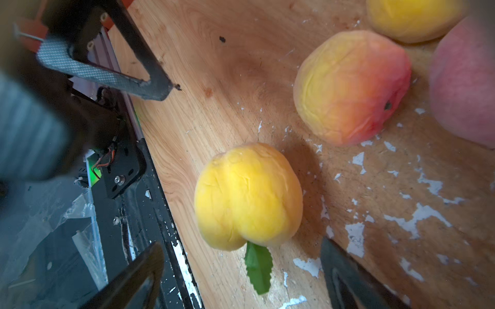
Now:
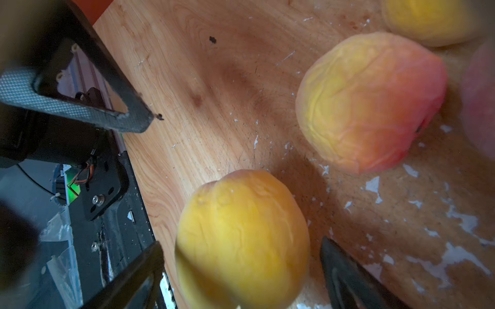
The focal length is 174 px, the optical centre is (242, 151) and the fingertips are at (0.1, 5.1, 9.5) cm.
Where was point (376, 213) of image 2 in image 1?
[361, 182]
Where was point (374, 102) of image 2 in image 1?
[350, 82]
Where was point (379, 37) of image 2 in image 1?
[357, 33]
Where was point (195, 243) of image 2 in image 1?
[212, 192]
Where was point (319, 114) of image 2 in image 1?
[310, 95]
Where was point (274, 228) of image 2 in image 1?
[273, 177]
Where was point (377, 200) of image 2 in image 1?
[361, 172]
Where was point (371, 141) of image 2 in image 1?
[349, 113]
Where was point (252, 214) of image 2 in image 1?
[256, 168]
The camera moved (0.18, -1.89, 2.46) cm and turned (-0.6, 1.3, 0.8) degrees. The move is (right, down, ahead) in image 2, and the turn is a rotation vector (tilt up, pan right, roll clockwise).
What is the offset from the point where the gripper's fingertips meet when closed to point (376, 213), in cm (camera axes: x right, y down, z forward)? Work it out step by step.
In image 1: (361, 182)
Lens distortion: small
Corrected for the turn = (361, 182) rotated by (0.6, -1.3, -0.8) degrees = (355, 178)
Disparity in y = 178 - 213 = -35 px
Pixels from centre = 178 - 151 = 27 px
Depth = (focal length * move down - pixels from centre * move ahead) / disparity = (174 * (-1.89) - 27 * 2.46) / (-35) = (-328.86 - 66.42) / (-35) = -395.28 / (-35) = 11.3 cm
Right of the camera ≈ 8.8 cm
Down from the camera ≈ 3.8 cm
From the fingertips = (right, down, depth) - fingertips = (8.8, 3.8, 11.3) - (0.1, 5.1, 9.5) = (8.7, -1.3, 1.8) cm
Between the fingers? no
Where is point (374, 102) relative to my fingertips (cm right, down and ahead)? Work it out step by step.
In image 1: (350, 82)
Lens distortion: small
Corrected for the turn = (350, 82) rotated by (0.6, -1.3, -0.8) degrees = (344, 79)
Disparity in x = 344 - 374 = -30 px
Pixels from centre = 344 - 242 = 102 px
Depth = (focal length * move right - pixels from centre * move ahead) / disparity = (174 * 0.18 - 102 * 2.46) / (-30) = (31.32 - 250.92) / (-30) = -219.6 / (-30) = 7.3 cm
Right of the camera ≈ 5.6 cm
Down from the camera ≈ -1.9 cm
From the fingertips = (right, down, depth) - fingertips = (5.6, -1.9, 7.3) - (0.1, 5.1, 9.5) = (5.5, -7.0, -2.2) cm
Between the fingers? no
